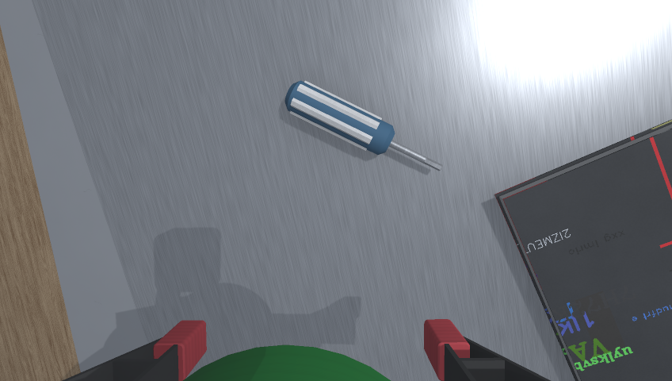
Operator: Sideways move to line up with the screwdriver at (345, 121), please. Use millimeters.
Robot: 13 mm to the right
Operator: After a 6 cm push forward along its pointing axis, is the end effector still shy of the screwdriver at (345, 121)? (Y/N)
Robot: N
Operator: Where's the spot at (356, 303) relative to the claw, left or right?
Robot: Right
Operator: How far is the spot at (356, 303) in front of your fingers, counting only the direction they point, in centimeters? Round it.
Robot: 8 cm
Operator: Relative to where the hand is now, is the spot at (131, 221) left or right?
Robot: Left
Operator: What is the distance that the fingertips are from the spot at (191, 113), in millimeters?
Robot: 150 mm
